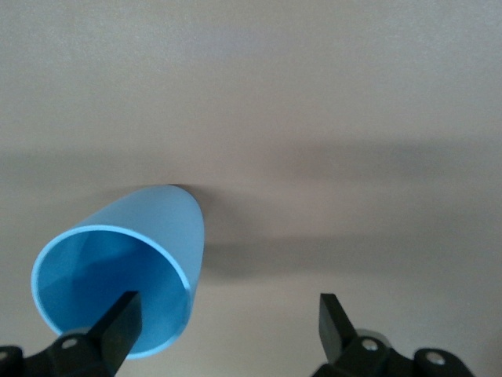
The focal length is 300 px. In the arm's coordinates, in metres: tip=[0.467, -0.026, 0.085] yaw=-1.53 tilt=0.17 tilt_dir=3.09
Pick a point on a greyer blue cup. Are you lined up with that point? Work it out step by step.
Greyer blue cup: at (152, 259)
Where the gripper would land: (240, 231)
Offset right in the image: about -0.065 m
Offset up in the image: about -0.010 m
Image right, in the arm's axes = (cos(yaw), sin(yaw)) = (cos(-1.53), sin(-1.53)) = (0.041, -0.999)
Image up, in the arm's axes = (-sin(yaw), cos(yaw)) = (0.999, 0.041)
Move = offset right * image right + offset up * image up = -0.065 * (0.041, -0.999) + (-0.010) * (0.999, 0.041) = (-0.013, 0.065) m
Target = tip + move = (0.467, -0.026) + (-0.013, 0.065) = (0.454, 0.039) m
Distance to move = sqrt((-0.013)^2 + 0.065^2) = 0.066 m
Lined up (within 0.02 m)? 0.066 >= 0.02, so no
